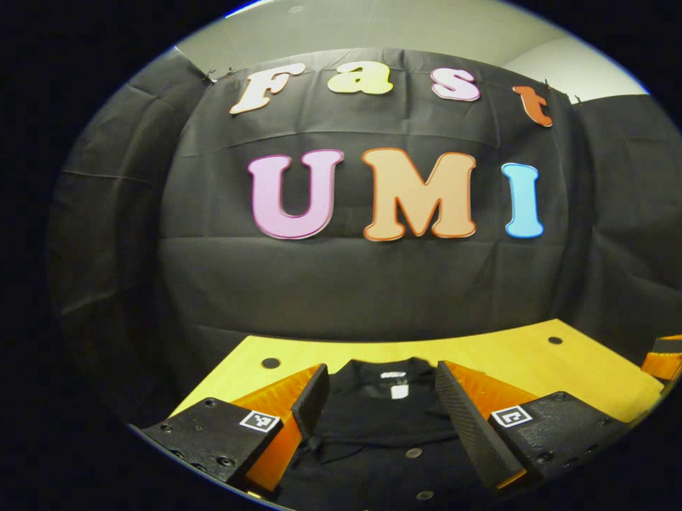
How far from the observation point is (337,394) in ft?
0.930

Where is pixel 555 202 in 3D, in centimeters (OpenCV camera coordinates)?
(54.4, -16.4, 36.8)

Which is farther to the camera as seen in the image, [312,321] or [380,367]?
[312,321]

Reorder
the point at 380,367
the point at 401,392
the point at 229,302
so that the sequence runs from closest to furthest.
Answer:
the point at 401,392 < the point at 380,367 < the point at 229,302

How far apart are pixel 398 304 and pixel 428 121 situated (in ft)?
1.574

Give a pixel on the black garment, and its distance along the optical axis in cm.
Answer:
[379, 426], 21.0 cm

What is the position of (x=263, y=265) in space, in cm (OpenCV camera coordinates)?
(-17.3, 2.5, 48.3)

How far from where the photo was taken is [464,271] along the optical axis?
0.432 m

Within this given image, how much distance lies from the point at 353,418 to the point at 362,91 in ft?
2.413

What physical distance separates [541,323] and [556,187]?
1.448ft

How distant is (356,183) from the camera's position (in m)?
0.437

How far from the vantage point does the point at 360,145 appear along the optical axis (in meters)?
0.430

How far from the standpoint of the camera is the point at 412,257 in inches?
17.42

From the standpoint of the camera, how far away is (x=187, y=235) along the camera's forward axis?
20.28 inches

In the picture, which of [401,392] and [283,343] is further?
[283,343]

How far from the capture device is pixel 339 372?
0.338m

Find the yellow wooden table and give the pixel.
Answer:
(528, 355)

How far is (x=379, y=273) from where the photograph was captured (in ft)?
1.495

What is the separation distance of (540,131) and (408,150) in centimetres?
42.8
